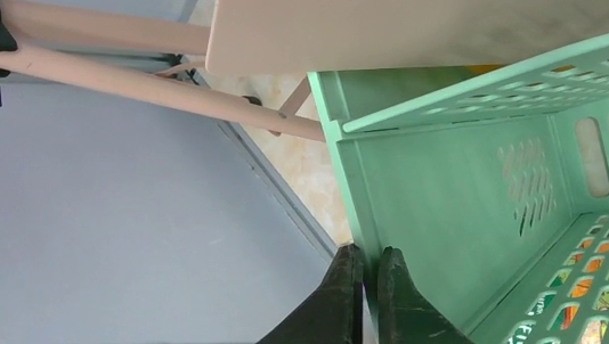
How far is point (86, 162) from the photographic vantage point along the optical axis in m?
0.510

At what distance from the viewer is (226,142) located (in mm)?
645

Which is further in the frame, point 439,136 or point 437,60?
point 439,136

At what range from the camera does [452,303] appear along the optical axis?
0.175m

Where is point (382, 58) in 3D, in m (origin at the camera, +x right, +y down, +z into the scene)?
(0.023, -0.033, 0.143)

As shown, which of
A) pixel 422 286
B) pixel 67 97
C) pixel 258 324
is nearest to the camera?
pixel 422 286

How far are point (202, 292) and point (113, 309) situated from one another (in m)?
0.079

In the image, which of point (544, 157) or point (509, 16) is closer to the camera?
point (509, 16)

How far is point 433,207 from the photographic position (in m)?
0.175

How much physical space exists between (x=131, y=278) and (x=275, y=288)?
0.139 m

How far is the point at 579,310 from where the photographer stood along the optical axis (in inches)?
6.78

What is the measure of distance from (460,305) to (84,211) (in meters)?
0.384

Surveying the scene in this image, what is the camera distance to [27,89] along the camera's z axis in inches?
21.31

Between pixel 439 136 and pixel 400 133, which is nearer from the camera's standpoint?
pixel 400 133

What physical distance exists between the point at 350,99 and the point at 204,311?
0.353 meters

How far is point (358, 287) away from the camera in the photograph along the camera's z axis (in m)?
0.108

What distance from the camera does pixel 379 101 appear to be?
0.153m

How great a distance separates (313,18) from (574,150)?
277 mm

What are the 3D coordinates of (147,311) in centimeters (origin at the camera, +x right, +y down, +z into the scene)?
(-12.8, 11.6, 42.3)

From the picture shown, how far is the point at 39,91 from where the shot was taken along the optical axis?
547 millimetres

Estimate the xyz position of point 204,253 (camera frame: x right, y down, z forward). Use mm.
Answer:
(-96, 81, 499)

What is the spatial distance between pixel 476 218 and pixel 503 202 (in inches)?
1.52

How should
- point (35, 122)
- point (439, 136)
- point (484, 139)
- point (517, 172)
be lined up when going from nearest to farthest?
point (439, 136) → point (484, 139) → point (517, 172) → point (35, 122)
